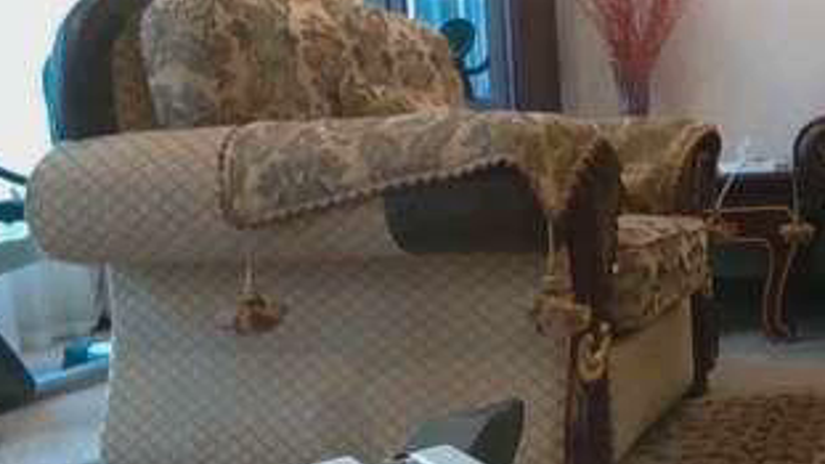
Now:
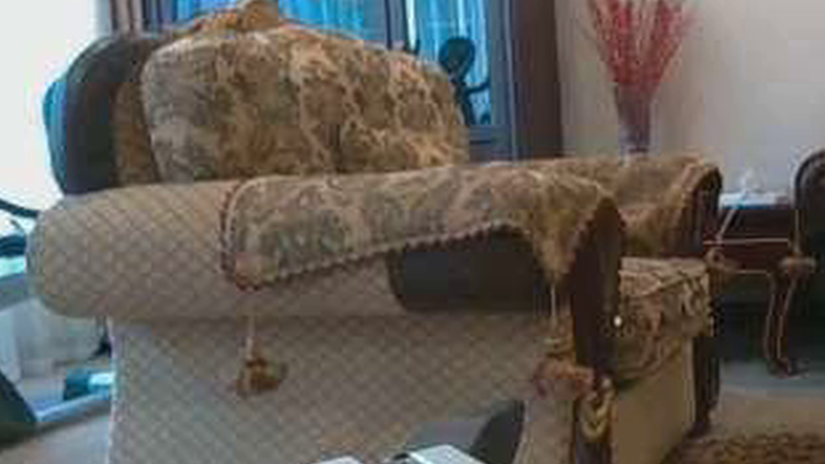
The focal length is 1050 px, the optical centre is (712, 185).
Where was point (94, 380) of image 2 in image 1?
[92, 350]
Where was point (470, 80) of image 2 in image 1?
[470, 61]
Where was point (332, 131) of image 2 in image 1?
[331, 84]
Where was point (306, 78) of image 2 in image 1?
[304, 30]
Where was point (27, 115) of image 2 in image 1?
[27, 88]
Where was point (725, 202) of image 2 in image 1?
[723, 170]
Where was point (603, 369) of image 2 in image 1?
[601, 313]
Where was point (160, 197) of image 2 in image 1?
[158, 140]
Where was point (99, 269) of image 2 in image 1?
[98, 211]
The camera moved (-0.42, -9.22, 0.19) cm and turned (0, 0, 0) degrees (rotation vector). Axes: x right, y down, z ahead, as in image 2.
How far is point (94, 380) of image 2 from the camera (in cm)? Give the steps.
Same point in image 1: (92, 350)
Lens distortion: too large to triangulate
Depth by eye: about 325.1 cm
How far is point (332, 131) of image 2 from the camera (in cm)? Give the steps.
Same point in image 1: (331, 84)
Lens distortion: small
Corrected for the turn = (331, 84) rotated by (0, 0, 0) degrees = (331, 84)
Parallax in y = 84 - 131 = -47 px
Pixels from centre = 84 - 185 = -101 px
Depth = (focal length * move down - pixels from centre * move ahead) / parallax = (1050 * (-9.22) - (-101) * 0.19) / (-47) = (-9681 - (-19.19)) / (-47) = -9661.81 / (-47) = 205.6 cm
